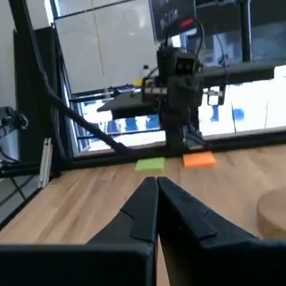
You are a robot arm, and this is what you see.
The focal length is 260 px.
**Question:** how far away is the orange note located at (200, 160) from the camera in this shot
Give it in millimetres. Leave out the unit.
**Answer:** 675

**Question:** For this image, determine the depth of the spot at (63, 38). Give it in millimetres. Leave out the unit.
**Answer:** 2930

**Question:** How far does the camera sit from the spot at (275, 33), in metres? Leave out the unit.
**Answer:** 2.962

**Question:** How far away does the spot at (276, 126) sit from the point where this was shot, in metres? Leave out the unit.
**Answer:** 0.796

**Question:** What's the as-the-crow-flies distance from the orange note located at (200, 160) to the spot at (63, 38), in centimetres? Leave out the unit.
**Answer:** 279.0

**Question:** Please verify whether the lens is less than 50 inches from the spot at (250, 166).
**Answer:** Yes

